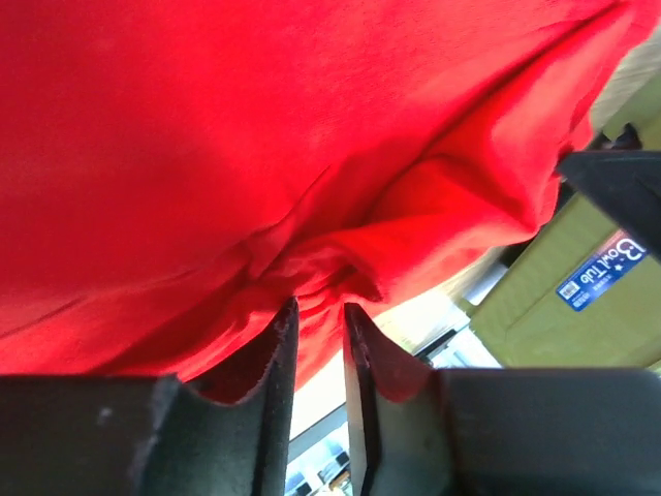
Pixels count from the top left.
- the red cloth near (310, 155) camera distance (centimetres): 11
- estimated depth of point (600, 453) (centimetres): 3
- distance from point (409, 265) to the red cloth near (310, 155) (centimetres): 5
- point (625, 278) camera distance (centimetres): 34
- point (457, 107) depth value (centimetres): 14
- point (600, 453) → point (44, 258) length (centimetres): 9
